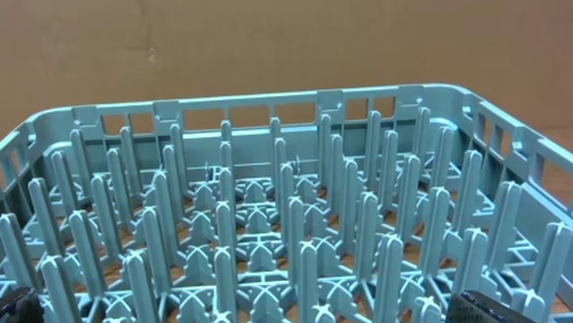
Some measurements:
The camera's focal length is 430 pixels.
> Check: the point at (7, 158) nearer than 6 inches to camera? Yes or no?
no
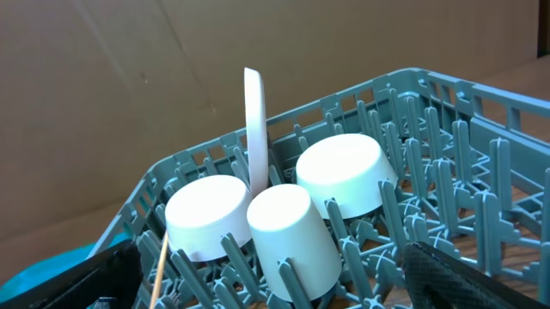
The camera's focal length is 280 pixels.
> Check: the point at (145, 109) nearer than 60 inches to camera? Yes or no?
yes
